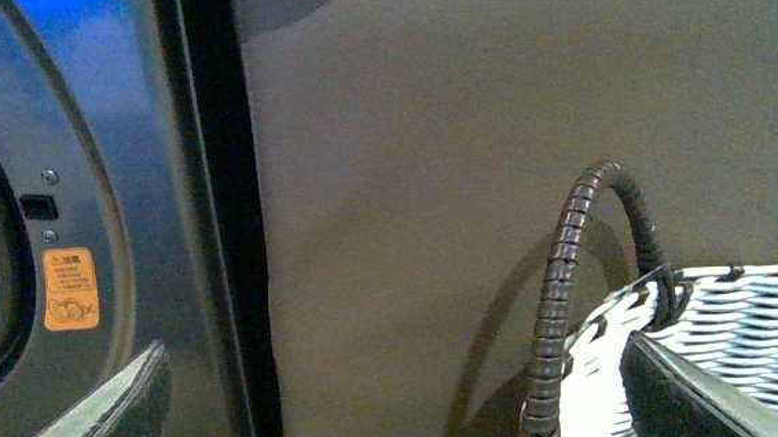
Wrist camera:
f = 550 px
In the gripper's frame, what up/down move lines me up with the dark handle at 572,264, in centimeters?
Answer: It's 4.0 centimeters down in the gripper's frame.
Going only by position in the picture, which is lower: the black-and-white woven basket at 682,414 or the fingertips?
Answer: In the picture, the black-and-white woven basket at 682,414 appears lower than the fingertips.
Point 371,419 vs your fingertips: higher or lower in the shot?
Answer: Point 371,419 is lower in the shot.
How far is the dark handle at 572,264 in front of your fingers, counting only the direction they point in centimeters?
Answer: I'd say 8.8 centimeters.
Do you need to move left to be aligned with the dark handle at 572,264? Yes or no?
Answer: No.
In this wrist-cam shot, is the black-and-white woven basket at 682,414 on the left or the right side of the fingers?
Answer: Going by the photo, right.
